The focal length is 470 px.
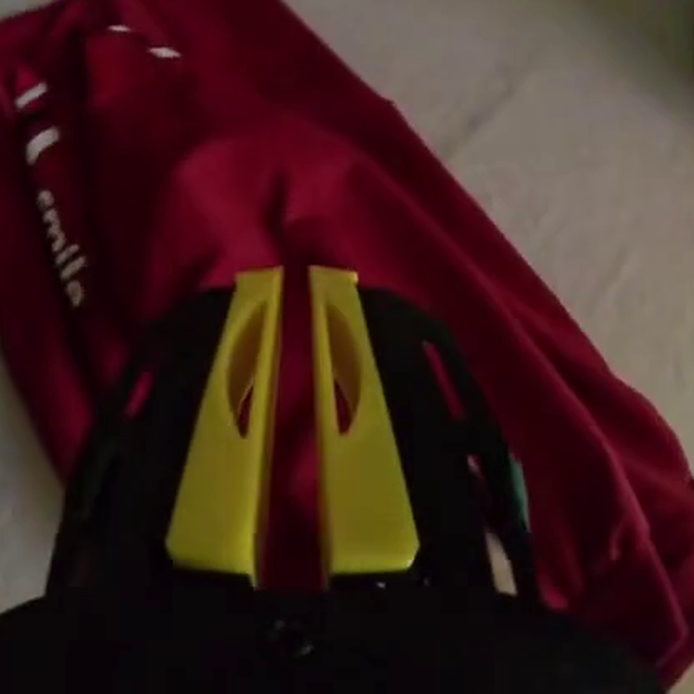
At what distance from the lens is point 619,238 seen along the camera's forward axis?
259 millimetres

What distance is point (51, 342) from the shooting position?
0.211 m

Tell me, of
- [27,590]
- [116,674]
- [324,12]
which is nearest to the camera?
[116,674]

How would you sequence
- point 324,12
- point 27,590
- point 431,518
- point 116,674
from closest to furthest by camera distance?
point 116,674
point 431,518
point 27,590
point 324,12

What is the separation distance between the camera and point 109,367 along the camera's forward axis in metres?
0.208

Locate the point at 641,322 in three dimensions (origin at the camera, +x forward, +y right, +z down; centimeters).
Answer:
(25.0, 17.3, -0.9)

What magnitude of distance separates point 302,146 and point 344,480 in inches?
8.31

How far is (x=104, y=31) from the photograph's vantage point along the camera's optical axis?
24.4cm

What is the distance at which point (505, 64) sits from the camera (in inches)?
10.90

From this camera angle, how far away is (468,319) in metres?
0.230

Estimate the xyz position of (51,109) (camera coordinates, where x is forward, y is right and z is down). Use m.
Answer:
(0.232, -0.186, -0.147)

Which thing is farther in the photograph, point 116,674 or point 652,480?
point 652,480

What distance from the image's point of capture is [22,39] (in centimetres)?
24.6

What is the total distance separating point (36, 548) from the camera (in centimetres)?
20.4

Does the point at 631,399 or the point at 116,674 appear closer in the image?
the point at 116,674

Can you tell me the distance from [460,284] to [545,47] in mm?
209

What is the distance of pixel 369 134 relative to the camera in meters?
0.251

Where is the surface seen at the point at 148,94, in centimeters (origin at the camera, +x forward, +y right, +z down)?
(23.7, -11.7, -15.0)

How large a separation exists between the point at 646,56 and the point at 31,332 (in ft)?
1.558

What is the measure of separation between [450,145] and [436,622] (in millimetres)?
264

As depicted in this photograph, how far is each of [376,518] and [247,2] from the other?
33.3 centimetres

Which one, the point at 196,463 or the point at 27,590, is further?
the point at 27,590

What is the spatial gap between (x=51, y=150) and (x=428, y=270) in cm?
22.8
